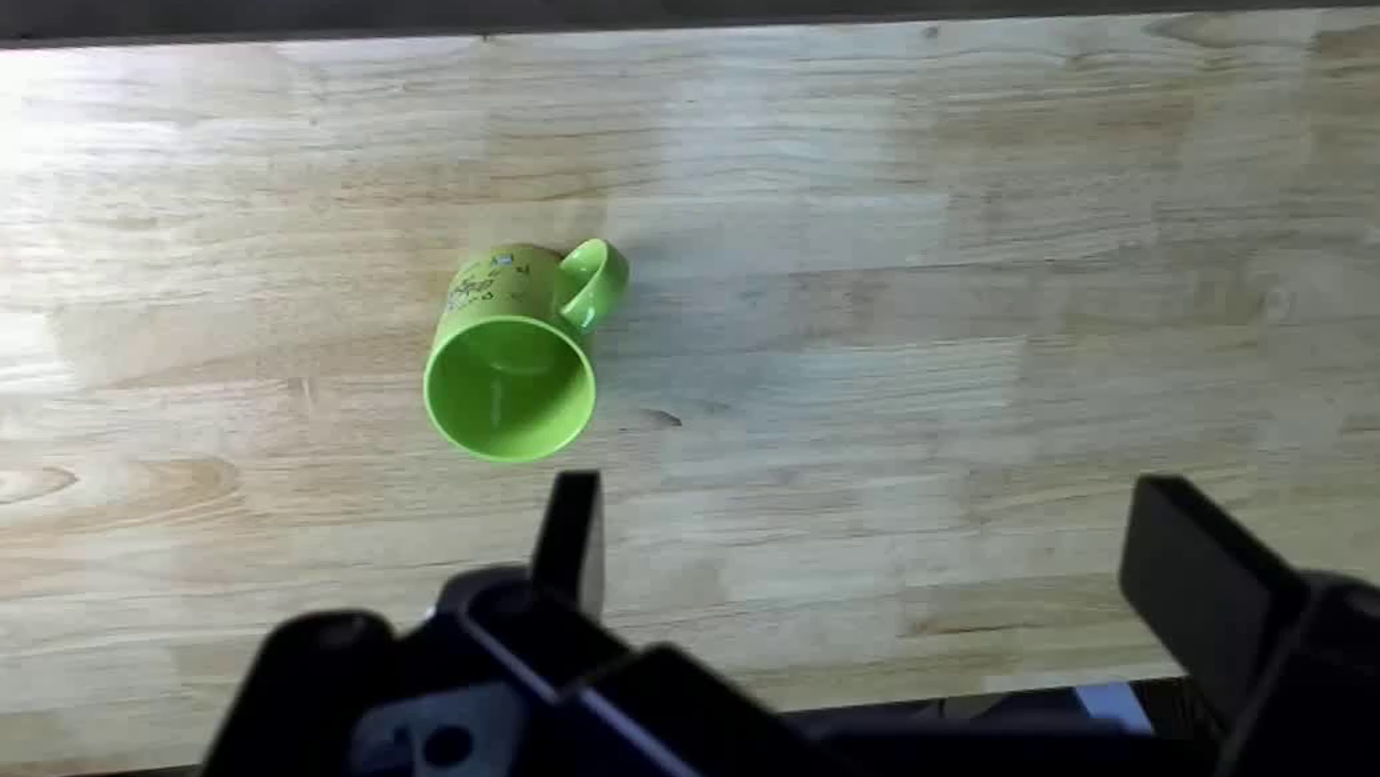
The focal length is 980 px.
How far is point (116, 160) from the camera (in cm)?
50.6
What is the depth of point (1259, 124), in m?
0.557
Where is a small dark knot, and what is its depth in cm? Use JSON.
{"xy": [661, 419], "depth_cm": 61.8}
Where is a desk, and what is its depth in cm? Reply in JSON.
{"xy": [842, 309], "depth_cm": 59.1}
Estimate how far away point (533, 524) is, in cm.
65.0
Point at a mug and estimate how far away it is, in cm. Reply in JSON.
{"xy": [509, 361], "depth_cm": 57.5}
